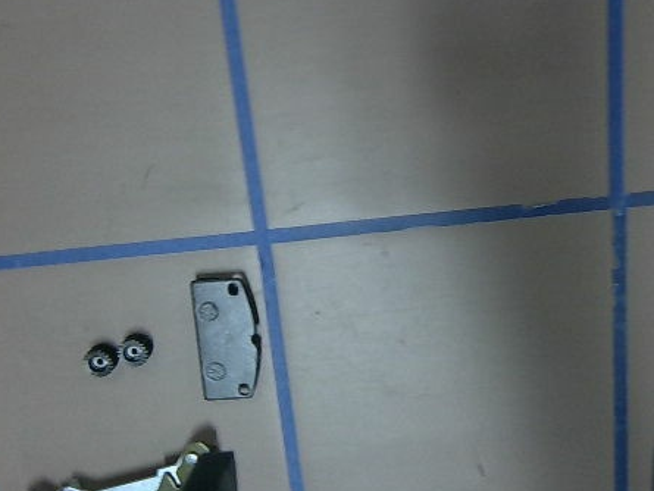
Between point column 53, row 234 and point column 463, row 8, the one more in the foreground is point column 463, row 8.
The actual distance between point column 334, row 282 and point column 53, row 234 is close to 20.0cm.
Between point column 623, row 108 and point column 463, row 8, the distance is 12.5cm.
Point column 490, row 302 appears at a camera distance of 47.9cm.
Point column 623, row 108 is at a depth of 43.4cm.
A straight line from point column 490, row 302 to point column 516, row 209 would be 6.9cm long.
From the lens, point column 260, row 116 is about 46.2cm away.
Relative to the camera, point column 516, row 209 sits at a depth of 46.0cm.
